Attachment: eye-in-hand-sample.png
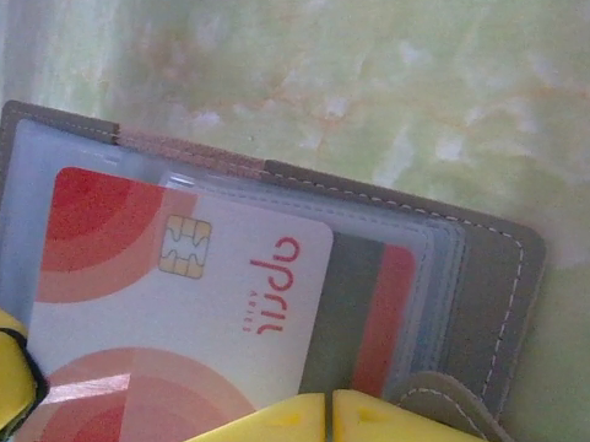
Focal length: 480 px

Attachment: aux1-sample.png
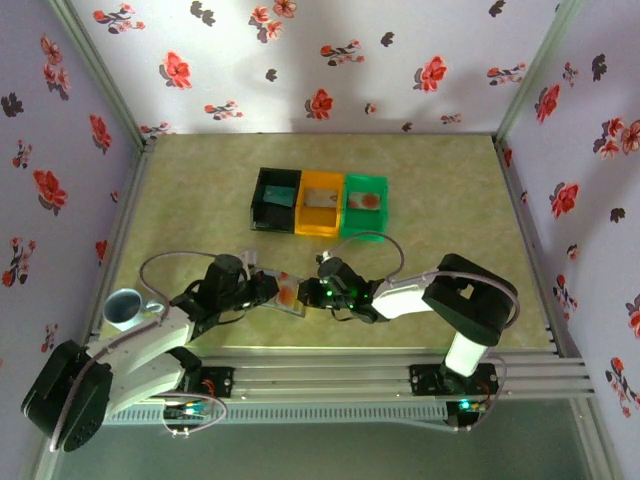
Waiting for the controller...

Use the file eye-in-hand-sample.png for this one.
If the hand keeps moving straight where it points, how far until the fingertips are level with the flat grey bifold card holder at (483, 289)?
Something like 0.6 centimetres.

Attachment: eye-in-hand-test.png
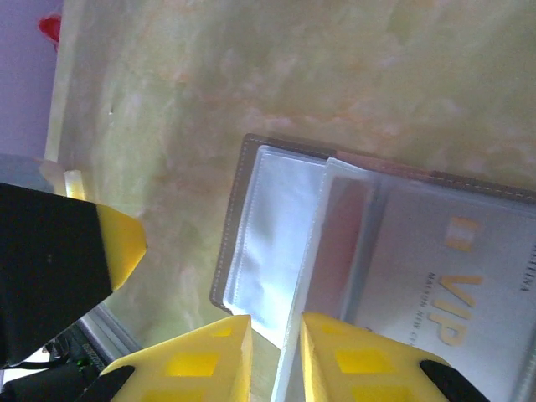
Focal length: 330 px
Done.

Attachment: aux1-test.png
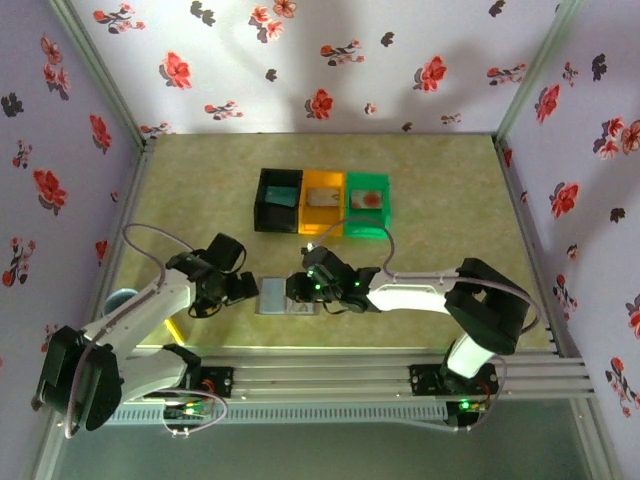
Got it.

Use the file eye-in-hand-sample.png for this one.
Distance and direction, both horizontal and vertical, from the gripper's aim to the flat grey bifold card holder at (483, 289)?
Slide 2.8 centimetres right and 2.5 centimetres up.

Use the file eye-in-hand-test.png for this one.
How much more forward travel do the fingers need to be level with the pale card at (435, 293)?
2.4 centimetres along the approach axis.

